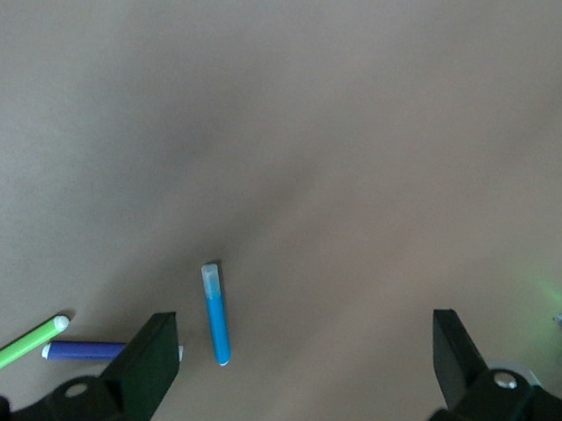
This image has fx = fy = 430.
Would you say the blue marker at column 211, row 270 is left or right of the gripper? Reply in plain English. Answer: The blue marker at column 211, row 270 lies to the gripper's left.
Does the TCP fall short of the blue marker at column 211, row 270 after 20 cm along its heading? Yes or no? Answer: yes
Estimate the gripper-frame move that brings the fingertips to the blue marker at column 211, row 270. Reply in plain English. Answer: You'd move 10.9 cm left, 8.0 cm down and 26.1 cm forward.
